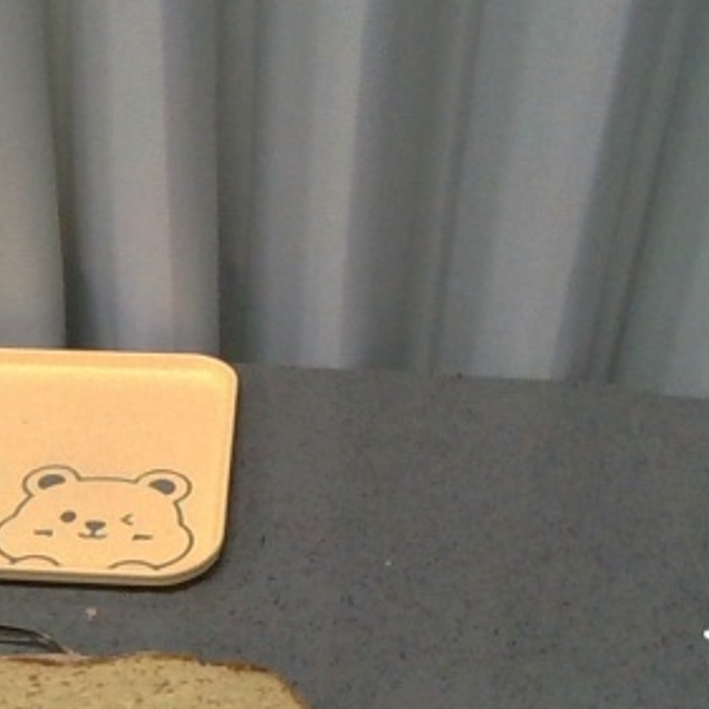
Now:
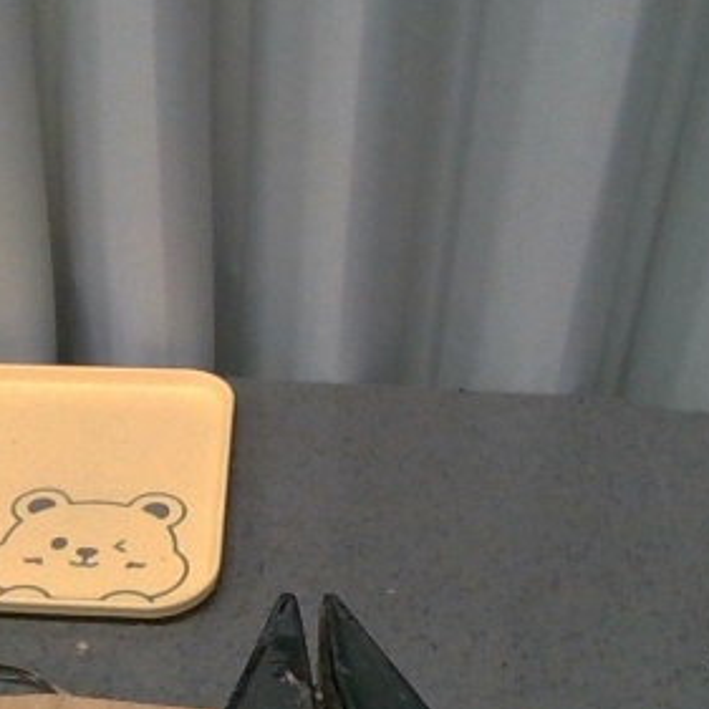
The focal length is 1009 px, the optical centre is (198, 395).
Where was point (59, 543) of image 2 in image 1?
[68, 517]
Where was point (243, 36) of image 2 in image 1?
[248, 31]
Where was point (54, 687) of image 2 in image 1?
[64, 648]
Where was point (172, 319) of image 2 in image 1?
[178, 305]
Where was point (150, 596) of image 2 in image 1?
[156, 566]
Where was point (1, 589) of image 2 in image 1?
[12, 558]
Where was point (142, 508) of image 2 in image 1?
[148, 484]
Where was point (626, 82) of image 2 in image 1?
[618, 75]
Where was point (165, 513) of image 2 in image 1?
[170, 489]
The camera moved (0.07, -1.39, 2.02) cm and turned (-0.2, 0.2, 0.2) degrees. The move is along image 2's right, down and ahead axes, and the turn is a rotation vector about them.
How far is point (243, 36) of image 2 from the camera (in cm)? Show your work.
Same point in image 1: (248, 31)
Lens distortion: small
Corrected for the turn = (248, 31) rotated by (0.2, -0.2, -0.2) degrees = (243, 27)
Parallax in y = 27 − 36 = -9 px, too small to triangulate
Estimated depth ≈ 62.1 cm
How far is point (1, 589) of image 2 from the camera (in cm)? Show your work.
Same point in image 1: (12, 558)
Lens distortion: small
Corrected for the turn = (12, 558) rotated by (0.2, -0.2, -0.2) degrees = (9, 555)
Parallax in y = 555 − 589 = -34 px
Pixels from centre = 555 − 395 = 160 px
Depth = (focal length × move down − pixels from centre × move ahead) ÷ parallax = (1009 × (-1.39) − 160 × 2.02) ÷ (-34) = (-1402.51 − 323.2) ÷ (-34) = -1725.71 ÷ (-34) = 50.8 cm
